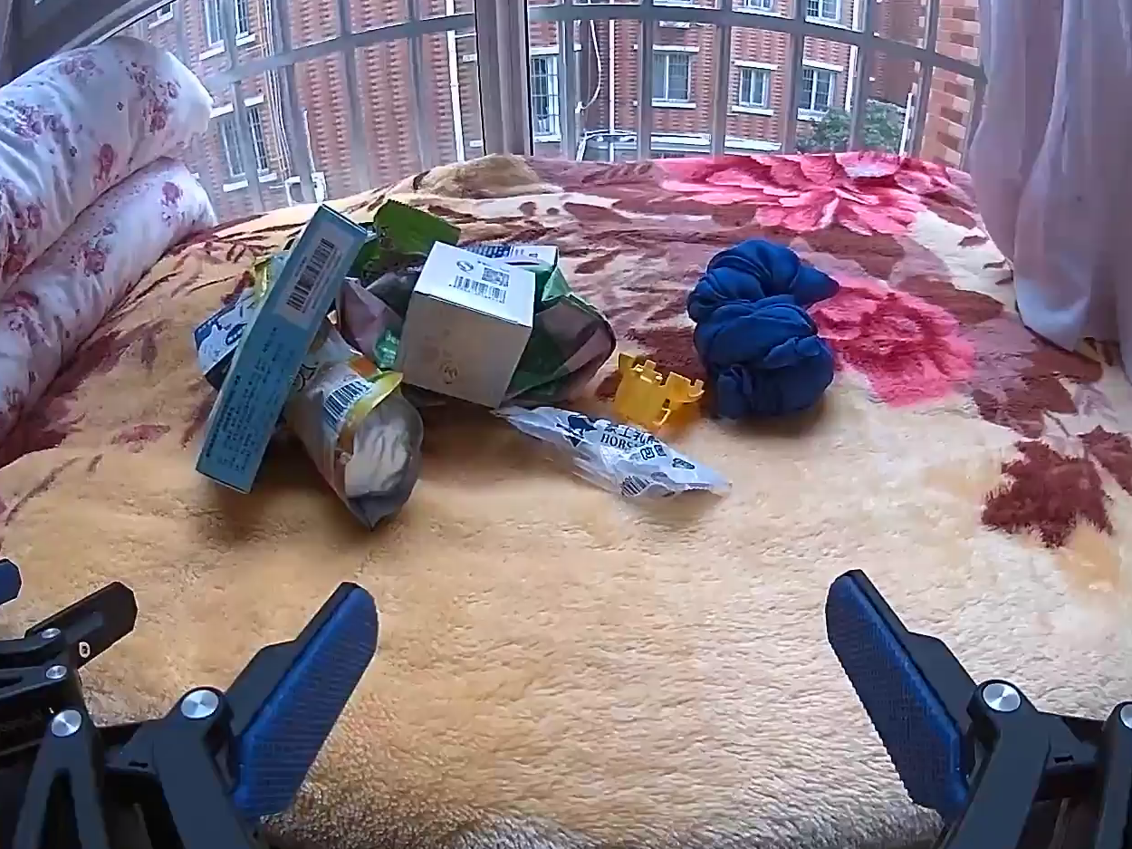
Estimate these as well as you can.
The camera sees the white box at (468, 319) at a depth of 0.265 metres.
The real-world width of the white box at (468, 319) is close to 0.062 metres.
